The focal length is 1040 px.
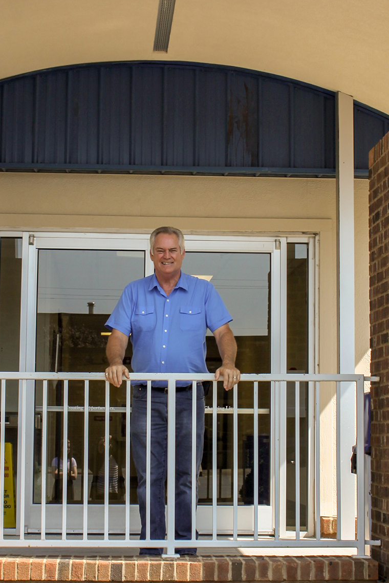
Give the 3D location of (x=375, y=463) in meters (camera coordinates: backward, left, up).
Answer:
(-5.32, -0.92, -0.87)

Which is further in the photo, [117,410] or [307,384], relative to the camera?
[307,384]

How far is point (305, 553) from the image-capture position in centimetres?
631

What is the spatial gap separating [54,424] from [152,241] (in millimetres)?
2081

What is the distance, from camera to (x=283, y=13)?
235 inches

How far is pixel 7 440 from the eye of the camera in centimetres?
697

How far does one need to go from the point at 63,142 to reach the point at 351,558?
11.4ft

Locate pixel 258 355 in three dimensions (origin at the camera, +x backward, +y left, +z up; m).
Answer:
(-7.30, -0.45, -0.45)

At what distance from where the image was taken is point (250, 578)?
4931 millimetres

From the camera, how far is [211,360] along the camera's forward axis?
7257 millimetres

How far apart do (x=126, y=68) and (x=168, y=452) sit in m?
3.05

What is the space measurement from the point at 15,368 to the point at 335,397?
7.39 ft

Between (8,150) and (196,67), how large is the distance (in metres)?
1.42

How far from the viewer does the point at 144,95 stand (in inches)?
279

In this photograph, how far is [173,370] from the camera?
17.8 feet

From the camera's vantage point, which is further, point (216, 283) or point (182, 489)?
point (216, 283)

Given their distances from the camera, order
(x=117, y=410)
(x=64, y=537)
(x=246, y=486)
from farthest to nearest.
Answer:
(x=246, y=486)
(x=117, y=410)
(x=64, y=537)

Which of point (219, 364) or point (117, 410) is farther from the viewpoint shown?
point (219, 364)

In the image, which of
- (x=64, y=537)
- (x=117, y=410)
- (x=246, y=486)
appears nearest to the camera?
(x=64, y=537)

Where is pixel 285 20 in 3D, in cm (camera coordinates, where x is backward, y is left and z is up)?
(-608, -54, 160)

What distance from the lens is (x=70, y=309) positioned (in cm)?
719

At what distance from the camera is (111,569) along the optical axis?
16.0 ft

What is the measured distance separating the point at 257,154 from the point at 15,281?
6.26ft
